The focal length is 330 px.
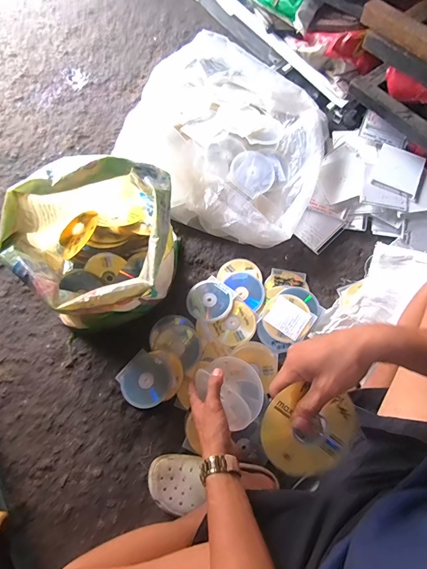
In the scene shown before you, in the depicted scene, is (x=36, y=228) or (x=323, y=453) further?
(x=36, y=228)

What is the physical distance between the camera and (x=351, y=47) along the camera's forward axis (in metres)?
0.907

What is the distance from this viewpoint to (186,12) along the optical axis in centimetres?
126.8

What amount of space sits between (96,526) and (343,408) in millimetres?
595

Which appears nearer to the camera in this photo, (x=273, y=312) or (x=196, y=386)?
(x=196, y=386)

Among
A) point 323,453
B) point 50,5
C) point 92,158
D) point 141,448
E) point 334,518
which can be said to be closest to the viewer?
point 323,453

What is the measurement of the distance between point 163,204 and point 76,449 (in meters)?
0.566

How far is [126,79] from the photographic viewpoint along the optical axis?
1153mm

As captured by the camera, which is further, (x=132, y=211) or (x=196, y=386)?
(x=132, y=211)

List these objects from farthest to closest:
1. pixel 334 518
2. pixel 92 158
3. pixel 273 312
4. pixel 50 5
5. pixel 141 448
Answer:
pixel 50 5 → pixel 273 312 → pixel 141 448 → pixel 92 158 → pixel 334 518

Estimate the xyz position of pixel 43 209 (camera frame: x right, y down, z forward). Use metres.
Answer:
(-0.332, -0.147, 0.650)

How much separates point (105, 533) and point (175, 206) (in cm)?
76.1

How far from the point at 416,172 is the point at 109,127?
0.941 m

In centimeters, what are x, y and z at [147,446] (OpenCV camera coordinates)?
(-15.0, 36.6, 76.3)

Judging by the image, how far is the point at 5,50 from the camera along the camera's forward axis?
120.3cm

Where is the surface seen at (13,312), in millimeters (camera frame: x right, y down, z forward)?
(-512, 71, 856)

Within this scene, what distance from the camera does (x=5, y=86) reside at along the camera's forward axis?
3.752ft

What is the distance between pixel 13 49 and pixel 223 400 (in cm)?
143.0

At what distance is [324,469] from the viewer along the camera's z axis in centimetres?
39.2

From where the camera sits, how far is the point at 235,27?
1.168 metres

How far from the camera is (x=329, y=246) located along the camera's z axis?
930 mm

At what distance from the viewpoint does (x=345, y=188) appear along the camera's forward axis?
0.926 m

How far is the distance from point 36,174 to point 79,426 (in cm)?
54.1
